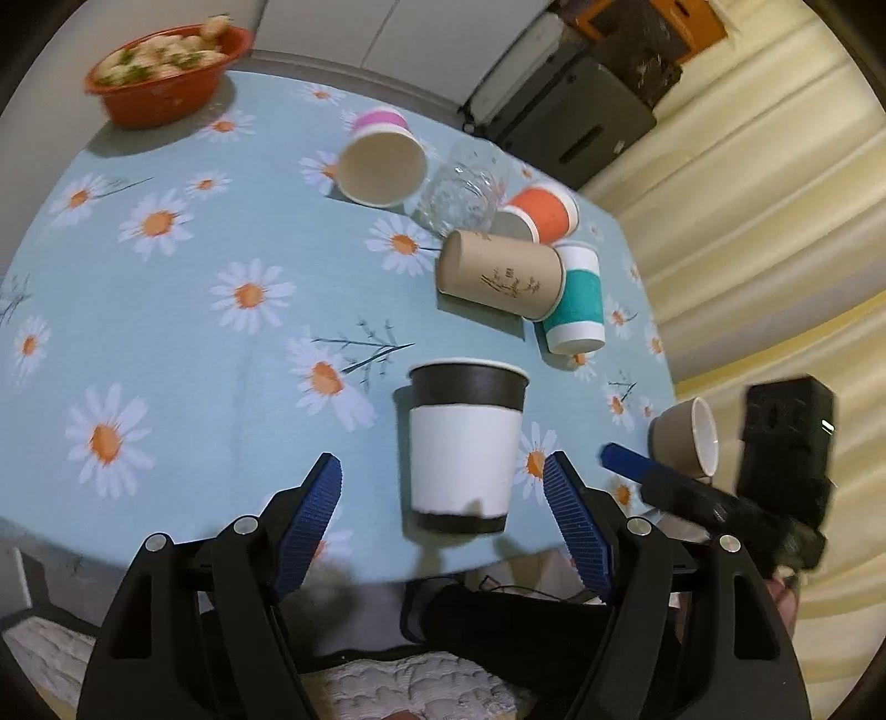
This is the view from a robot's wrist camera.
Input: need width of the black-and-white paper cup @ (465, 416)
No need to be exact.
Output: Something like 58mm.
Input: What's the distance to the brown cup @ (512, 276) from the camera position? No need to be exact.
Output: Roughly 243mm.
Input: Taking depth into account, what's the distance between the brown cup @ (512, 276) and the black-and-white paper cup @ (465, 416)? No need to be exact.
Output: Roughly 125mm.
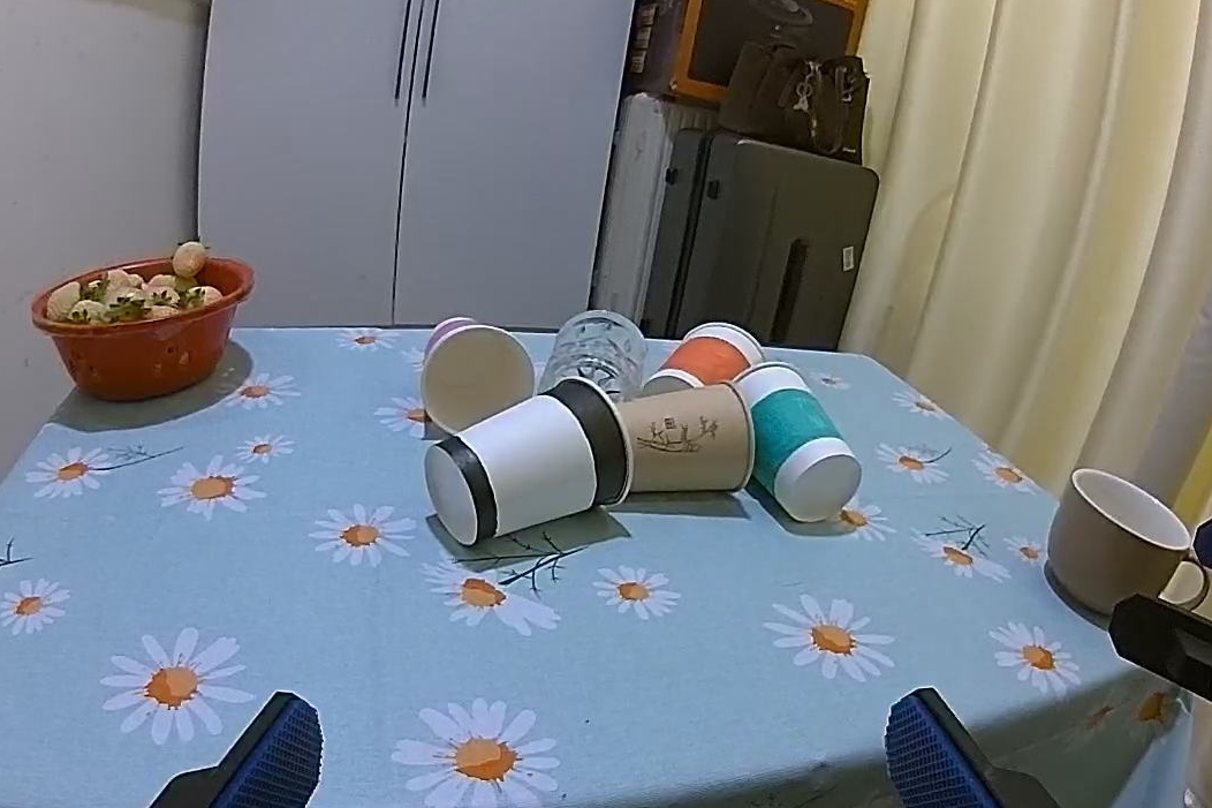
Input: need width of the teal-banded cup @ (807, 466)
No need to be exact.
Output: Something like 57mm.
Input: What's the distance to the brown paper cup @ (691, 440) from the camera position? No need to be exact.
Output: Roughly 405mm.
Input: Taking depth into account, what's the distance between the teal-banded cup @ (807, 466) and the beige mug @ (1113, 544)? No need to be exact.
Output: Roughly 206mm.
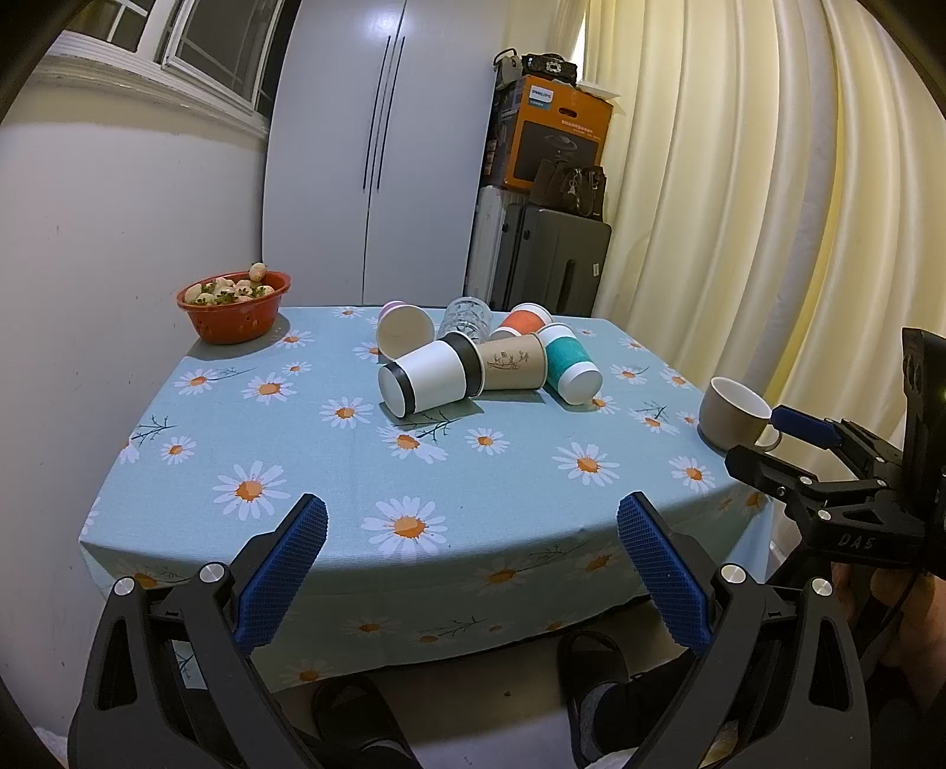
Input: What's the distance to the beige mug from the camera position? No need to be exact.
Output: Roughly 357mm.
Input: Taking depth into account, what's the distance between the brown paper cup @ (514, 361) and the beige mug @ (734, 414)? No need to be exact.
Output: Roughly 277mm.
